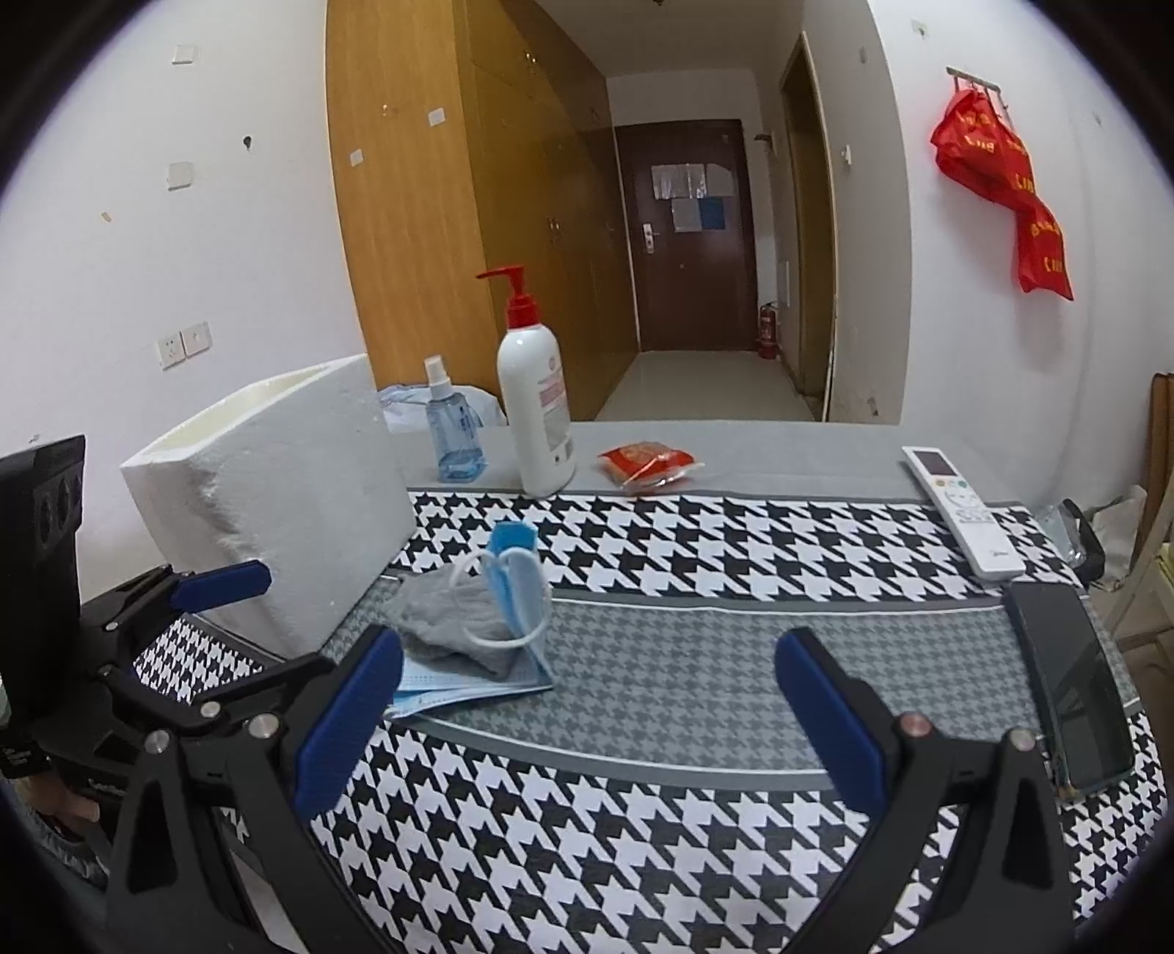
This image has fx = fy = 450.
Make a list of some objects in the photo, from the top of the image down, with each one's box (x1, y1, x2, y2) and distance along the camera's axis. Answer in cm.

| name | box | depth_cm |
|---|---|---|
| brown door | [616, 120, 757, 351] | 295.4 |
| white pump bottle | [478, 266, 575, 498] | 34.6 |
| red fire extinguisher | [757, 302, 779, 360] | 326.4 |
| white foam box | [122, 355, 415, 658] | 24.4 |
| blue spray bottle | [426, 355, 486, 483] | 43.9 |
| red snack package | [599, 442, 704, 493] | 37.6 |
| blue face mask | [451, 522, 553, 649] | 18.6 |
| gray cloth | [383, 565, 519, 678] | 23.6 |

